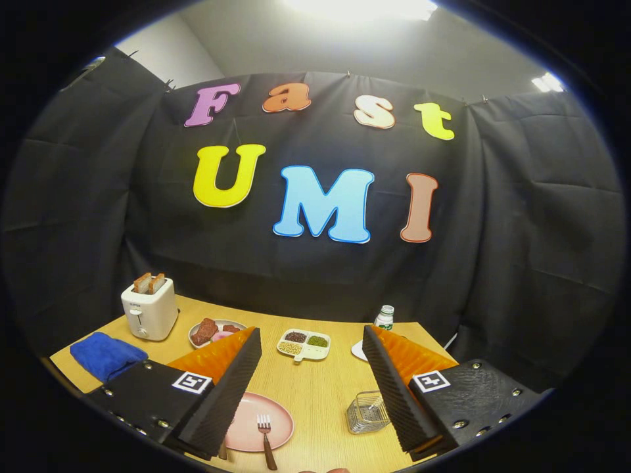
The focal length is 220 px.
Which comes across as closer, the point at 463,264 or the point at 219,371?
the point at 219,371

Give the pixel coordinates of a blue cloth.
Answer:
(107, 355)

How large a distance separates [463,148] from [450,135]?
0.325 feet

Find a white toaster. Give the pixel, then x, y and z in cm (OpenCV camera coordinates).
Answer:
[149, 309], at (-43.8, 21.3, 41.1)

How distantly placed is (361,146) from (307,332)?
0.866 m

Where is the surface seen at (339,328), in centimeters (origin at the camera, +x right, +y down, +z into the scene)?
(9.3, 40.6, 75.5)

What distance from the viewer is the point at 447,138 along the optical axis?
2.710 ft

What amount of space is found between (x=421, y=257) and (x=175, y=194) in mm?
1160

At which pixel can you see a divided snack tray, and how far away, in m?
(304, 343), 0.600 m

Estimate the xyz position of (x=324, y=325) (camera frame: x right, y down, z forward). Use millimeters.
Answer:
(35, 403, 785)

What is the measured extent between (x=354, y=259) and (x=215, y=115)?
1045 millimetres

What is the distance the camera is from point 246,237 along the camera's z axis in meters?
0.841

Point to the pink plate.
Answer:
(277, 417)

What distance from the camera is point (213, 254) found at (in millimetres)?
845

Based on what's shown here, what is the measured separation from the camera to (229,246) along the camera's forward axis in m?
0.842

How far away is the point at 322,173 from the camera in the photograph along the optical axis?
2.735 feet

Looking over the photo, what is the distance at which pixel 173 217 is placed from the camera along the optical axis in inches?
33.36

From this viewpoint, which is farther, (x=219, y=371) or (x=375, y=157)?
(x=375, y=157)

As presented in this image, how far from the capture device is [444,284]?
83.0cm

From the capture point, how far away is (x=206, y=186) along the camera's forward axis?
2.761ft

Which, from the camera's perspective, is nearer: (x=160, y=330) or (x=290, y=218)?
(x=160, y=330)

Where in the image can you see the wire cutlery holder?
(367, 411)

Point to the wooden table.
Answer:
[317, 387]
